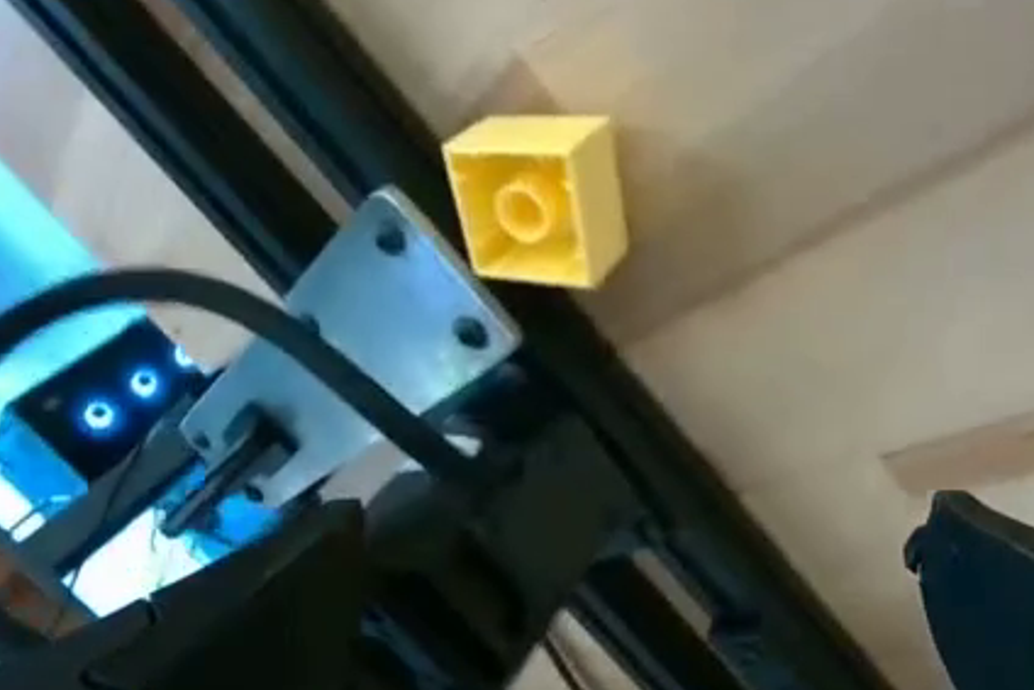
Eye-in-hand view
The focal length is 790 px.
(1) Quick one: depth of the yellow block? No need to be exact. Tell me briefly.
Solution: Approximately 7 in.
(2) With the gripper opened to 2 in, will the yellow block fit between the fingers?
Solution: yep
